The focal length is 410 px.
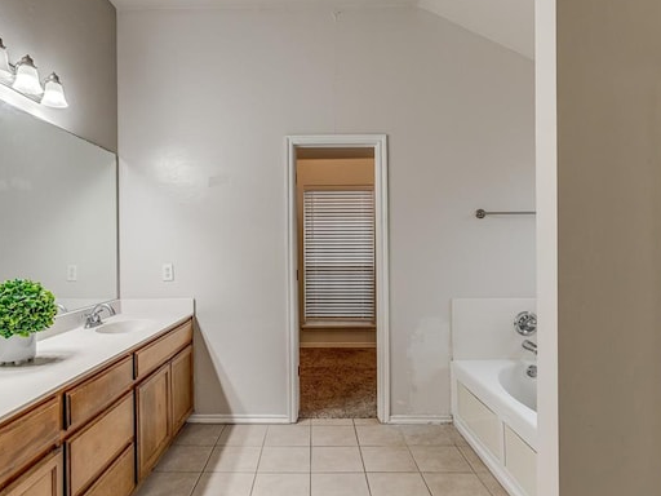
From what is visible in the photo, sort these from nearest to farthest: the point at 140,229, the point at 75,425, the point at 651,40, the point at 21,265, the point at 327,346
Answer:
the point at 651,40, the point at 75,425, the point at 21,265, the point at 140,229, the point at 327,346

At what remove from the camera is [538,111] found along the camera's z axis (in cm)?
117

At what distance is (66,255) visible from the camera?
7.58 ft

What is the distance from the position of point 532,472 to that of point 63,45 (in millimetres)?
3367

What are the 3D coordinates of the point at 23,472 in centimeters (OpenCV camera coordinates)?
(-95, 69, 120)

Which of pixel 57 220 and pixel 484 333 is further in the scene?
pixel 484 333

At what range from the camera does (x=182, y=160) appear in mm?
2914

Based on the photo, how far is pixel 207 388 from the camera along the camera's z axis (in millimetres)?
2945

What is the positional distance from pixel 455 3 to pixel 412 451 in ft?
9.57

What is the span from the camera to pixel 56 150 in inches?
88.6

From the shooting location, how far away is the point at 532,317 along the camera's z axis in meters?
3.01

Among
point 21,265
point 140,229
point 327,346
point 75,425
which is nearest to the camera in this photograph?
point 75,425

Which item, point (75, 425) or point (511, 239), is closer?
point (75, 425)

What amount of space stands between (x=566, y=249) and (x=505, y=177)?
6.98 ft

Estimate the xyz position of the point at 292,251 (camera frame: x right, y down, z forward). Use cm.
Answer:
(-28, 2, 296)

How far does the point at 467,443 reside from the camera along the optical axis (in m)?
2.73

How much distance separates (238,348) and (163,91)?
195 cm

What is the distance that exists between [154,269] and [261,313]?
844mm

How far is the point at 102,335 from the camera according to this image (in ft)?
7.19

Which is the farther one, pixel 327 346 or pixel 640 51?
pixel 327 346

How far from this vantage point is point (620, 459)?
1087 mm

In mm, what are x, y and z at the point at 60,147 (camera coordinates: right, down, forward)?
(-1575, -582, 2285)

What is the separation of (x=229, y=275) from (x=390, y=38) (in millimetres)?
2066
